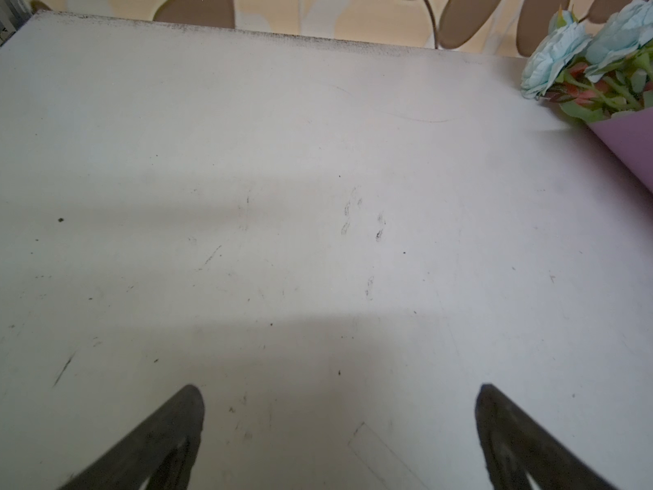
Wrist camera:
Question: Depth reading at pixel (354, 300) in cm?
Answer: 16.8

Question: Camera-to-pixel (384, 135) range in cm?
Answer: 25.2

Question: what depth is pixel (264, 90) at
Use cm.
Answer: 27.1

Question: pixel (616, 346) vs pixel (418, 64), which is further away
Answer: pixel (418, 64)

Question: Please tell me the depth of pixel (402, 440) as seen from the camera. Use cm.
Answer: 13.3

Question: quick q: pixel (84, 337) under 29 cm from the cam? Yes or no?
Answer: Yes.

